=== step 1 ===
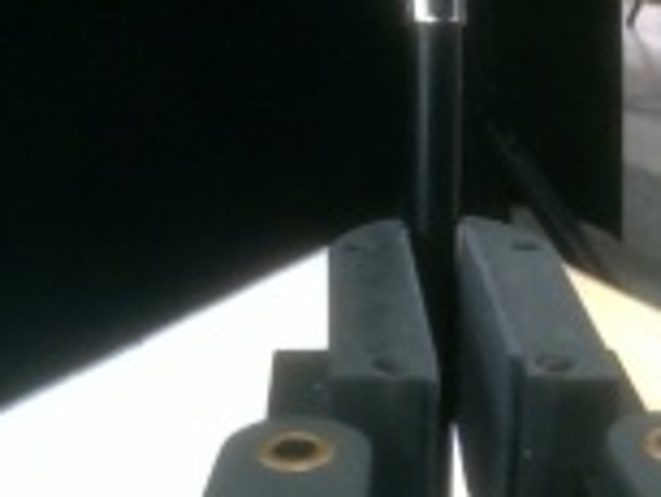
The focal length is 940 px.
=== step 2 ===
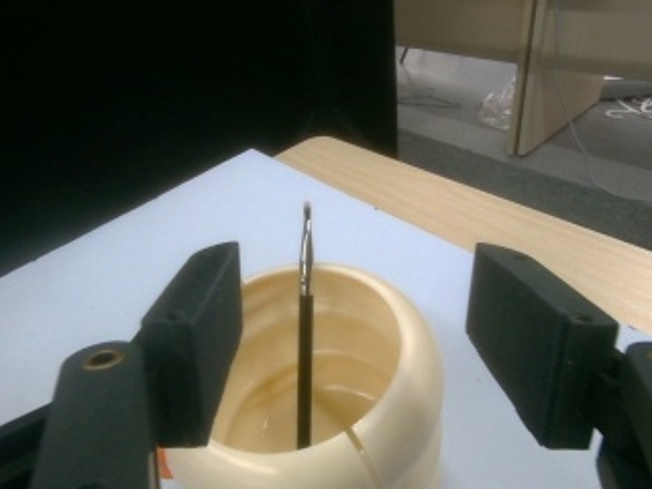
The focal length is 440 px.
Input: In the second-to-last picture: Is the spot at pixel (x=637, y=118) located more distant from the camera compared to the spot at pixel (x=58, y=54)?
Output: yes
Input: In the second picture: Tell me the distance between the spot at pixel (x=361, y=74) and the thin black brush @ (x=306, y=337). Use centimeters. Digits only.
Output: 111
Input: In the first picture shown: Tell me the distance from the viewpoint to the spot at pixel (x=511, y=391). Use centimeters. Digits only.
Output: 8
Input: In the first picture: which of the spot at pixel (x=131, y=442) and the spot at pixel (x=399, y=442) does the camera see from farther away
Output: spot at pixel (x=131, y=442)
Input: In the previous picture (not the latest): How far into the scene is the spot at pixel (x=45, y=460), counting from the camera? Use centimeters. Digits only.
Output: 43
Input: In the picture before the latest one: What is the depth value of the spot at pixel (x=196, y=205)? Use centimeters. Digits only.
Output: 61
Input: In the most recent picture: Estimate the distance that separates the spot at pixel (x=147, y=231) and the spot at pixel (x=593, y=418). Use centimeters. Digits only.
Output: 40
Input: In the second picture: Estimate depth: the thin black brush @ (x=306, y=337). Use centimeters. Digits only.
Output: 18
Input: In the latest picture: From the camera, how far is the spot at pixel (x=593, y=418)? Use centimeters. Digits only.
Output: 7
